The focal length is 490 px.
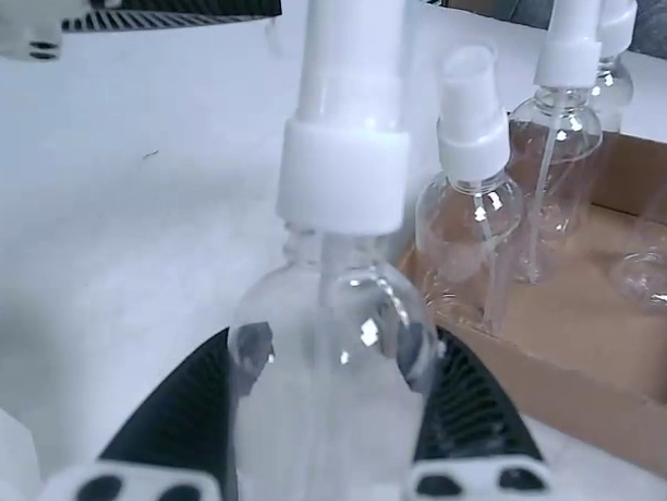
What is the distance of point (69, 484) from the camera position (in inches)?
2.83

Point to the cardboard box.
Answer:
(580, 372)

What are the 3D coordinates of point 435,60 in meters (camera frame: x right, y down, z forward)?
(0.088, -0.164, 0.426)

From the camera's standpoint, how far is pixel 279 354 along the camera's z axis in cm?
9.7

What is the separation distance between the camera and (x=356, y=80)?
76 millimetres

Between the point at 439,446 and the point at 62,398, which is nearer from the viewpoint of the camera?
the point at 439,446

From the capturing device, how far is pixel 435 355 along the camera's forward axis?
104mm

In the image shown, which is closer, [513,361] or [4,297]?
[513,361]

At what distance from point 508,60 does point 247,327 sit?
400mm

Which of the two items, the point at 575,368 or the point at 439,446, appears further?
the point at 575,368

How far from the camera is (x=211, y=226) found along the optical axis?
0.324 metres

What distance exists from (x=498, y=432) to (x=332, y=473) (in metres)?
0.035

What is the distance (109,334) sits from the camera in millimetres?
276

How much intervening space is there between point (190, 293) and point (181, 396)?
0.652ft

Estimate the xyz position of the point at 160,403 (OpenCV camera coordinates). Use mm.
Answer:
(-32, 29, 93)

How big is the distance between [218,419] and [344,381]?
25mm

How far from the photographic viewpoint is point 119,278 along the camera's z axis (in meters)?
0.303

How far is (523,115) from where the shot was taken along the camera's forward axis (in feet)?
0.664

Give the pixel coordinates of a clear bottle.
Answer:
[323, 297]
